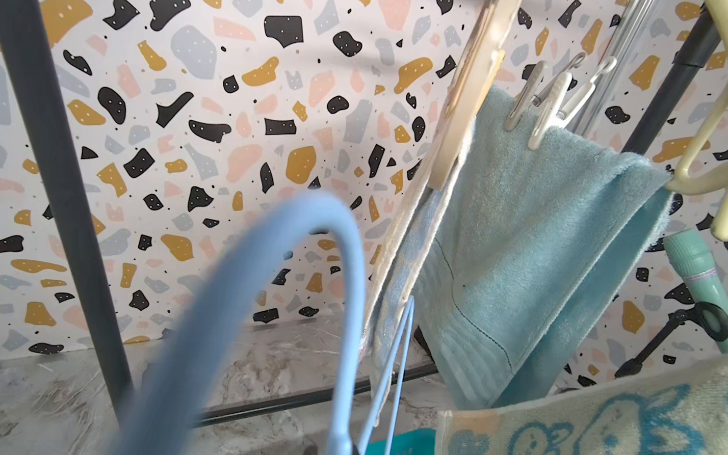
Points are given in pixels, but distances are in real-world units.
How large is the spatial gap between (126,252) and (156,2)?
1.073 feet

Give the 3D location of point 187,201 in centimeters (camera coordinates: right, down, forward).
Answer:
(-27.9, -3.8, 51.6)

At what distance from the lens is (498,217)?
0.367 metres

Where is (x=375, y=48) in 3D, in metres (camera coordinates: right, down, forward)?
(0.013, -0.258, 0.574)

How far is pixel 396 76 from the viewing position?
611 millimetres

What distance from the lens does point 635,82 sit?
75.5 cm

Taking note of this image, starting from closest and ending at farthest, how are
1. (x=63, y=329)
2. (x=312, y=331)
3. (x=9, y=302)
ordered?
(x=9, y=302), (x=63, y=329), (x=312, y=331)

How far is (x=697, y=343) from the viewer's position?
0.652m

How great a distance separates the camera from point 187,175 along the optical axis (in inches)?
19.70

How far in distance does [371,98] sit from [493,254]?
1.157 feet

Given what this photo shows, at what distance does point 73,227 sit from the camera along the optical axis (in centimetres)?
21.0

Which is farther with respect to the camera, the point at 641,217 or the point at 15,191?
the point at 15,191

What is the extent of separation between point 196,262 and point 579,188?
0.544 metres

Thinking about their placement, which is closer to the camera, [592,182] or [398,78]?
[592,182]

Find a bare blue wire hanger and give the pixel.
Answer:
(351,278)

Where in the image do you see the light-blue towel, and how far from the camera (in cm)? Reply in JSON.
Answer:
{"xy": [530, 242], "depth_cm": 33.4}

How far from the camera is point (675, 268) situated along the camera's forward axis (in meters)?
0.548

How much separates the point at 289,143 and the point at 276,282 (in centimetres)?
26.7

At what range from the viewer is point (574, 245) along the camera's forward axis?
318mm
